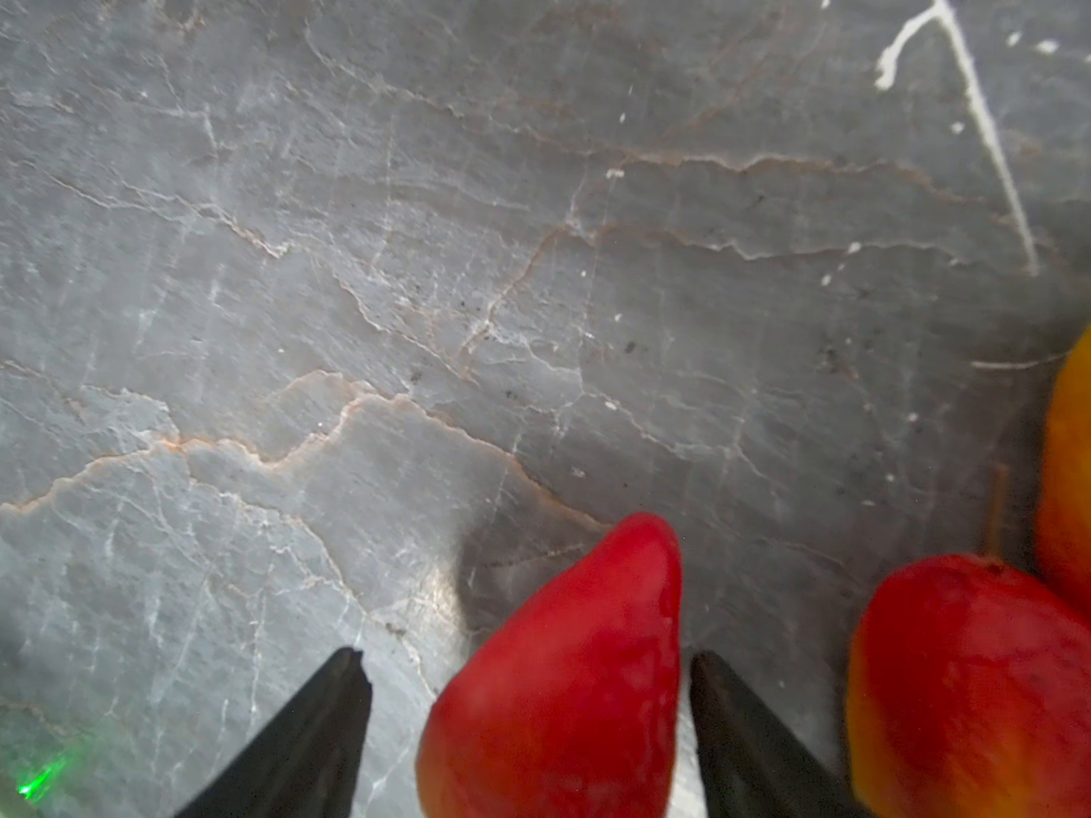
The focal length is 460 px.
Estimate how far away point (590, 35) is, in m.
0.126
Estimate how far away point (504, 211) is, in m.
0.129
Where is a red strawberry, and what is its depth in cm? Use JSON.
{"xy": [549, 731], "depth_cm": 7.8}
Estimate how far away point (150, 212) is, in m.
0.149
